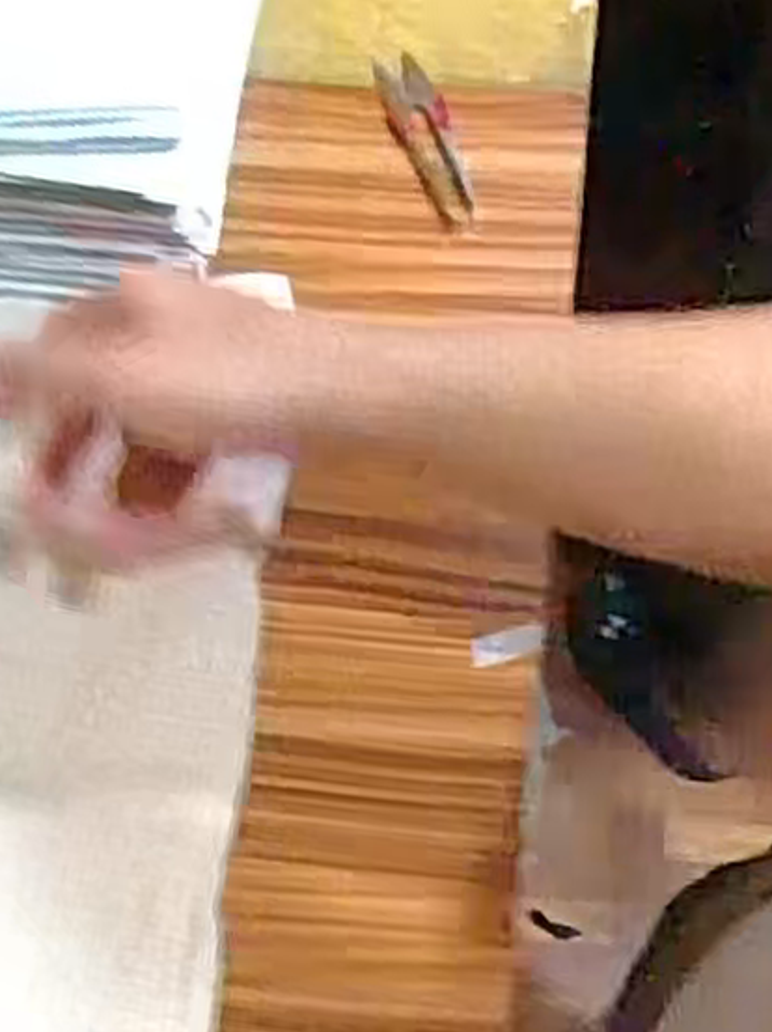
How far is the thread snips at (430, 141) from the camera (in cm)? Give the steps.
Edges: (399, 54), (463, 230)
Real size: about 9.0 cm
Size in pixels = sqrt((463 - 399)^2 + (230 - 54)^2) = 187 px
Focal length: about 1390 px
Distance = focal length * real size / size in pixels = 1390 * 9.0 / 187 = 66.9 cm
